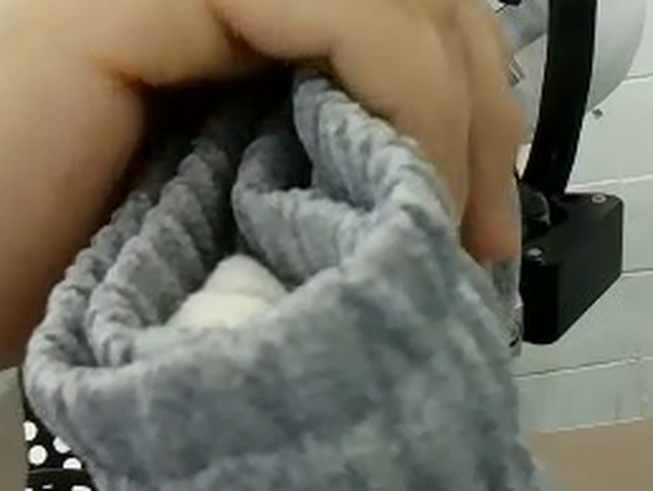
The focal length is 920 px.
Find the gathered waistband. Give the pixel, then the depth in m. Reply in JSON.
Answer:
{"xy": [312, 461], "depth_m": 0.078}

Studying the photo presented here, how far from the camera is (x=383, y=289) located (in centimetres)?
7.8

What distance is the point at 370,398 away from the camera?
0.258 feet

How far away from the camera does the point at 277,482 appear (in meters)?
0.08

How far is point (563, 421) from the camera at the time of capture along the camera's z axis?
5.869ft

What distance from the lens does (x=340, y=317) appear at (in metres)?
0.08
